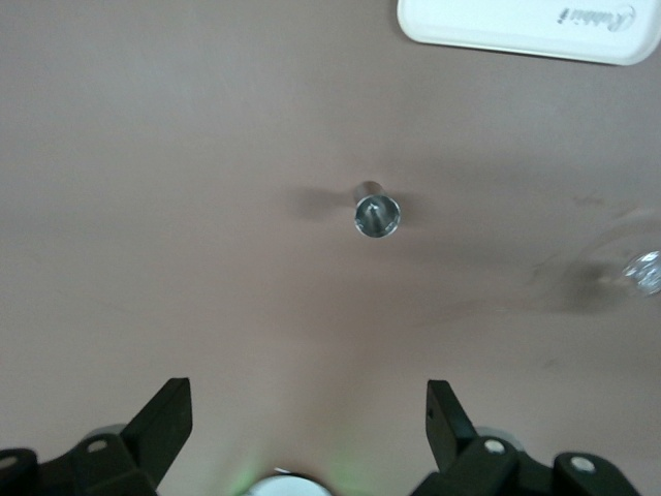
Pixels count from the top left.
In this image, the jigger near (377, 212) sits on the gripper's right.
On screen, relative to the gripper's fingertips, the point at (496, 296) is higher.
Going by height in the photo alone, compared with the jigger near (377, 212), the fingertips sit lower.
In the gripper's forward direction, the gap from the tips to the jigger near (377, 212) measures 27 cm.
